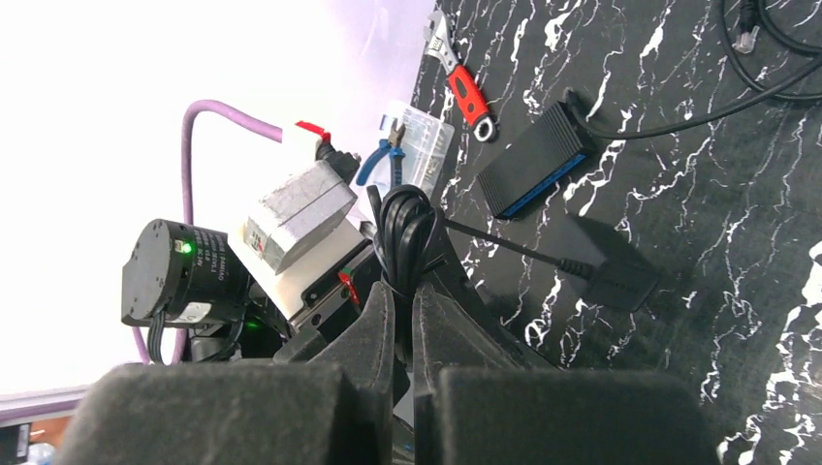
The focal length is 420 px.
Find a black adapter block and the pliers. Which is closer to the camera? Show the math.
Black adapter block: pixel (552, 147), depth ≈ 45.7 cm
Pliers: pixel (389, 149), depth ≈ 66.1 cm
Comparison: 45.7 < 66.1
Answer: black adapter block
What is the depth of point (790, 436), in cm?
31.0
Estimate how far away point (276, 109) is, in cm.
63.7
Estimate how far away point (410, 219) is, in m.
0.13
